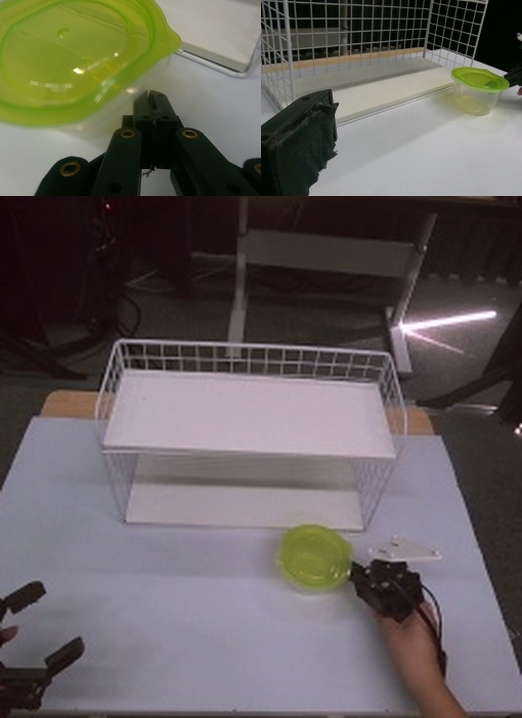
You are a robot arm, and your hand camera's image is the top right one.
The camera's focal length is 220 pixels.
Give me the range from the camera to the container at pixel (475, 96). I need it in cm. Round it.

38 cm

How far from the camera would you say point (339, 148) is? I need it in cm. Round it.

29 cm

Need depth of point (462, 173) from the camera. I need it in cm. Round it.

27 cm

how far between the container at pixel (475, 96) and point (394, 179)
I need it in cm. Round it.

21 cm

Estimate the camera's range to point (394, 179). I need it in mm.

253 mm

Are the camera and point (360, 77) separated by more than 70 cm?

no

